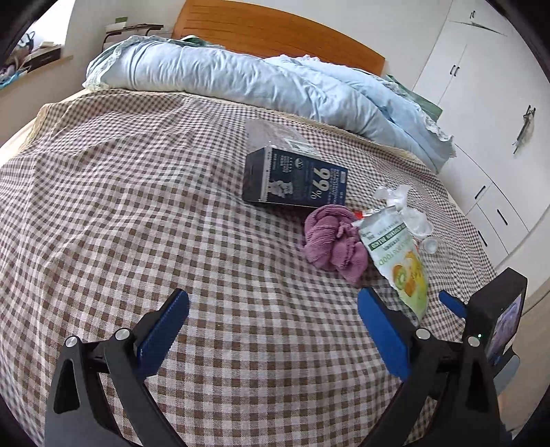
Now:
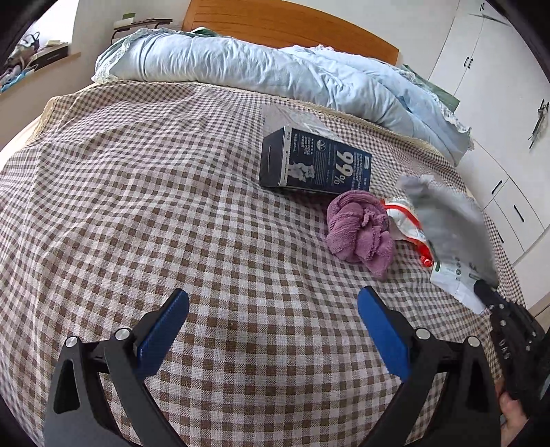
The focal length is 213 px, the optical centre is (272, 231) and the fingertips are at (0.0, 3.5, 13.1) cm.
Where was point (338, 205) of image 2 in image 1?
[315, 218]
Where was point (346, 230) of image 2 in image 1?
[322, 241]
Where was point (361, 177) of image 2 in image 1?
[337, 191]
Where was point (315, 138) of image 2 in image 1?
[294, 156]
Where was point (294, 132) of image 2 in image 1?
[274, 151]
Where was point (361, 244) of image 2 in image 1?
[335, 254]
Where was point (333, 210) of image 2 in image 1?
[310, 223]
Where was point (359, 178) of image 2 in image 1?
[335, 192]
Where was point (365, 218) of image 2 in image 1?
[339, 230]
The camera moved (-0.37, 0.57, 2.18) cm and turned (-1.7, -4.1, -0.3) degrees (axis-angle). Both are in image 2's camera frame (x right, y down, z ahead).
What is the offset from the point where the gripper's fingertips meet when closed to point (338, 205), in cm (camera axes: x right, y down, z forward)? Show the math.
Match in image 1: (315, 218)
Lens distortion: small
With the camera's turn undone = (315, 218) rotated by (1.7, 4.1, 0.3) degrees = (331, 212)
Parallax in x = 331 - 338 = -7 px, too small to triangulate
Estimated depth ≈ 20.8 cm
Right of the camera ≈ 6.7 cm
Down from the camera ≈ -2.7 cm
From the fingertips = (right, down, depth) - fingertips = (6.7, -2.7, 20.8) - (0.0, 3.5, 13.1) = (6.7, -6.2, 7.7) cm
Between the fingers? no
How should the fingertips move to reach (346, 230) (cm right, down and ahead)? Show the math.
Match in image 1: (322, 241)
Lens distortion: small
With the camera's turn undone = (322, 241) rotated by (1.7, 4.1, 0.3) degrees = (338, 235)
Parallax in x = 338 - 346 = -8 px, too small to triangulate
Estimated depth ≈ 19.5 cm
Right of the camera ≈ 7.1 cm
Down from the camera ≈ 0.0 cm
From the fingertips = (right, down, depth) - fingertips = (7.1, 0.0, 19.5) - (0.0, 3.5, 13.1) = (7.1, -3.5, 6.4) cm
Between the fingers? no
